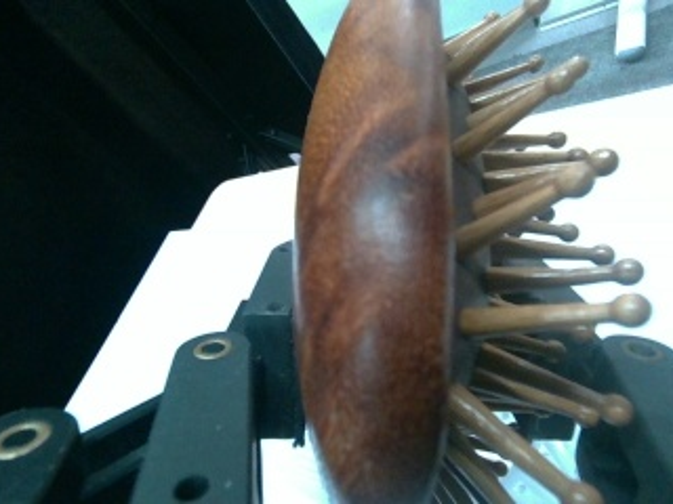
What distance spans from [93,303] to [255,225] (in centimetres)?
93.5

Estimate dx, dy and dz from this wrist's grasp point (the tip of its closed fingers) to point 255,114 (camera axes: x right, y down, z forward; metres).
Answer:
(-0.279, -0.463, 1.412)

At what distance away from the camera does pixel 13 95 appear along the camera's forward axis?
1.06 metres

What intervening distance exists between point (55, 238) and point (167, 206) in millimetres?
315

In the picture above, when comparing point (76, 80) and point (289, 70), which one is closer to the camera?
point (76, 80)

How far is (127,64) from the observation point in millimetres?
1247

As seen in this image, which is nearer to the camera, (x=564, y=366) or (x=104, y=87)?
(x=564, y=366)

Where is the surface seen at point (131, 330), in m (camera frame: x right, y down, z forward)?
(-0.218, 0.084, 0.495)

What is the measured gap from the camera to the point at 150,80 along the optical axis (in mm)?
1297

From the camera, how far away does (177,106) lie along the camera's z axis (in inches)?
53.75

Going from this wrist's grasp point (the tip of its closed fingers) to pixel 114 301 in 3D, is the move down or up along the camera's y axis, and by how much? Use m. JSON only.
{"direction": "down", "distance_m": 0.128}

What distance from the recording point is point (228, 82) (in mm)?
1428

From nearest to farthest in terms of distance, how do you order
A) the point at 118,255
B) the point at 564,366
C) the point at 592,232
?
the point at 564,366, the point at 592,232, the point at 118,255

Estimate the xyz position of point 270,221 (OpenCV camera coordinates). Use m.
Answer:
(-0.067, -0.031, 0.471)

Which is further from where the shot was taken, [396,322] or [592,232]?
[592,232]

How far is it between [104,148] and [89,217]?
18.7cm

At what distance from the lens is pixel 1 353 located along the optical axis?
3.482 feet

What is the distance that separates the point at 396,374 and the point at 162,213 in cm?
141.6

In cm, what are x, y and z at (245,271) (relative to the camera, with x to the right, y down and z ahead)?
(-8.7, 1.9, 44.2)

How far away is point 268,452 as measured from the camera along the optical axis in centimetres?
30.1

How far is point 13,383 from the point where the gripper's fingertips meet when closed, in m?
1.27

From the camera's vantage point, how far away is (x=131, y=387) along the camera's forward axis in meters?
0.43

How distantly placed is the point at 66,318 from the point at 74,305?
1.41 inches

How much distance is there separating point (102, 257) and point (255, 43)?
726 millimetres

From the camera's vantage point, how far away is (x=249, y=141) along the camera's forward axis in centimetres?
151.4

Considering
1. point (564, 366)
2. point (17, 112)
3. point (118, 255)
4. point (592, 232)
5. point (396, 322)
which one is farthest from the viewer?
point (118, 255)

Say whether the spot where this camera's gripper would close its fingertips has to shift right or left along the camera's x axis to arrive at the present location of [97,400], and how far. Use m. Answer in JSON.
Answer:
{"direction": "left", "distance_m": 0.246}
